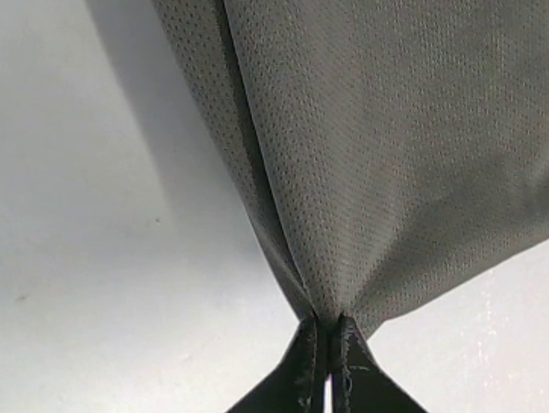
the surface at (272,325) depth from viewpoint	19 cm.
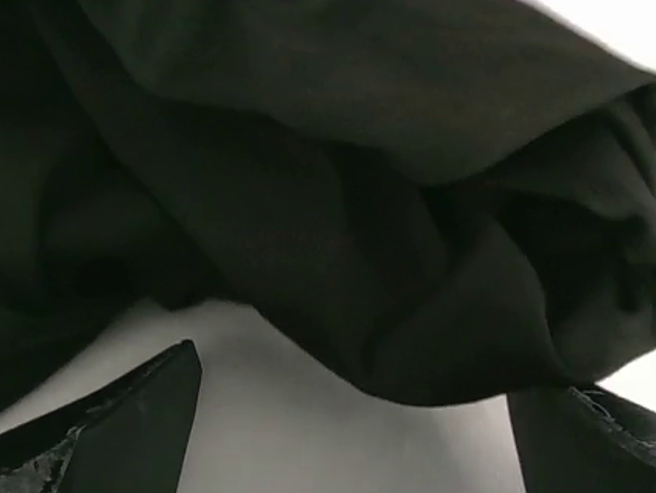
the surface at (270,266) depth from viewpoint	12 cm.
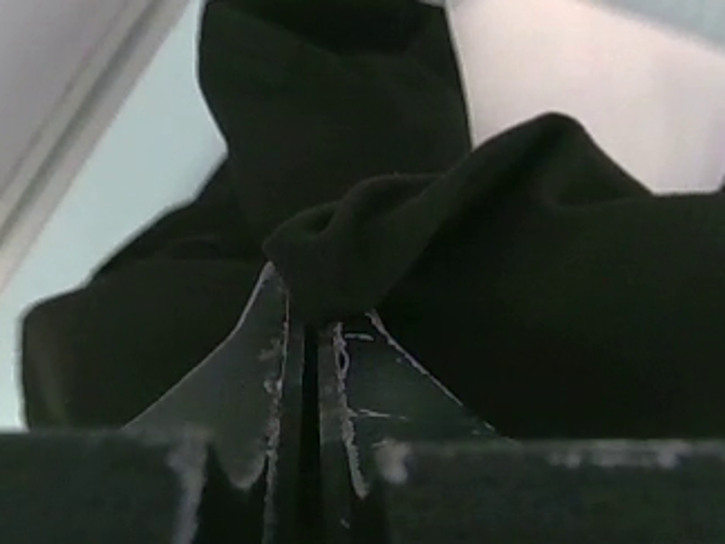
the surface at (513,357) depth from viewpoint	15 cm.
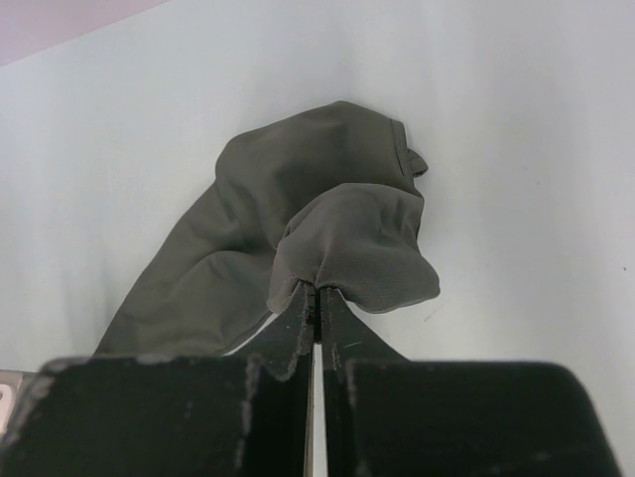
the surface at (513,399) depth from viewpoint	3 cm.
